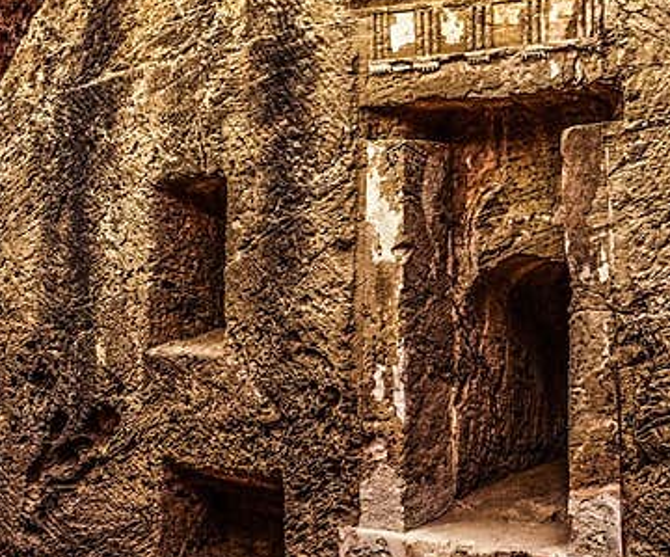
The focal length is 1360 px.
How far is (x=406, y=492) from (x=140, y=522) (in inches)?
56.2

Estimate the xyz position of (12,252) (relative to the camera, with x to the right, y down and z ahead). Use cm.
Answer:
(-163, -13, 703)

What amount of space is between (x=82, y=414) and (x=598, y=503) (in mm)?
2686

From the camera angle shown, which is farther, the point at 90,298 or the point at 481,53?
the point at 90,298

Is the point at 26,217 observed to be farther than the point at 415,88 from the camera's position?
Yes

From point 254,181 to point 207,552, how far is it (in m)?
1.79

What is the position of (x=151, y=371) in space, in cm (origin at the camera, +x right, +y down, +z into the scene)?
(-86, 44, 647)

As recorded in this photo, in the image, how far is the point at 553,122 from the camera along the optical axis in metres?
5.77

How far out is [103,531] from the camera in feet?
21.5

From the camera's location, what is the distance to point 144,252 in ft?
21.6

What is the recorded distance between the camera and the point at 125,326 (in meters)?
6.58

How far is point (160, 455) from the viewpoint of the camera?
21.0 ft

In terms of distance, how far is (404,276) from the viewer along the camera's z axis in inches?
228

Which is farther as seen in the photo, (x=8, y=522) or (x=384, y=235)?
(x=8, y=522)

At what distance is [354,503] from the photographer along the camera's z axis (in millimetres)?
5844

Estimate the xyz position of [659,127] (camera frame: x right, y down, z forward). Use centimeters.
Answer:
(124, -58, 509)

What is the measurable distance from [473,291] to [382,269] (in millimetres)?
461

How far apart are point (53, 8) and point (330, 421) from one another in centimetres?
269

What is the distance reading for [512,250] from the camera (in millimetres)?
5874

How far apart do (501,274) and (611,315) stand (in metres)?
0.91

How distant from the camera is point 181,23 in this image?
6.55 m
